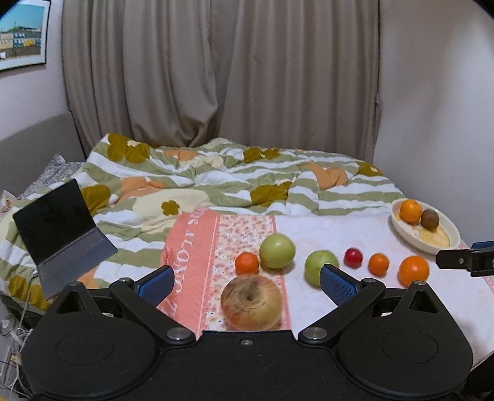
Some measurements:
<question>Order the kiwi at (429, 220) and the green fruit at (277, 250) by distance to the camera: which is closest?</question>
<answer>The green fruit.</answer>
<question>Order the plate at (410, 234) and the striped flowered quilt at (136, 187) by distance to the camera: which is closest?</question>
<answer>The plate.</answer>
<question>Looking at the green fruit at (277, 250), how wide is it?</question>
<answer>5.4 cm.</answer>
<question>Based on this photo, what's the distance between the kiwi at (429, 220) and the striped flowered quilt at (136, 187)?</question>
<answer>100.0 cm.</answer>
